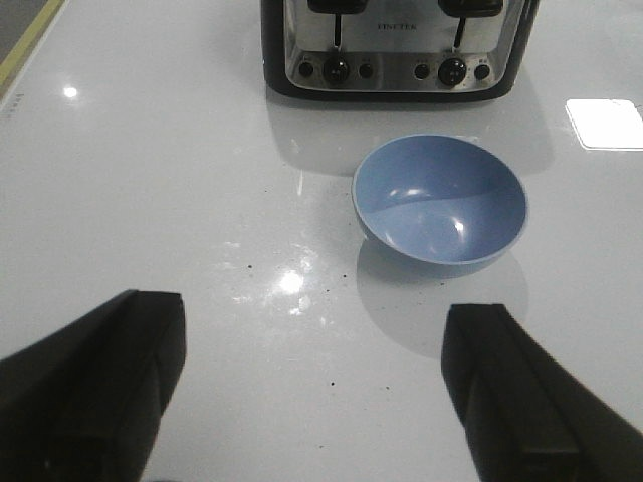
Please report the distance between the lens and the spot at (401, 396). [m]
Looks like 0.341 m.

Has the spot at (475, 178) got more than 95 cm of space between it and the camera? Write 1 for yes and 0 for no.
0

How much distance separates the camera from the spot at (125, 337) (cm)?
The depth is 9.3 cm.

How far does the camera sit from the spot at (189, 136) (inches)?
Approximately 19.9 in.

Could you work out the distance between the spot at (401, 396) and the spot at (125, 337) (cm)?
Estimated: 28.3 cm.

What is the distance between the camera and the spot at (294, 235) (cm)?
Roughly 42.7 cm from the viewpoint.

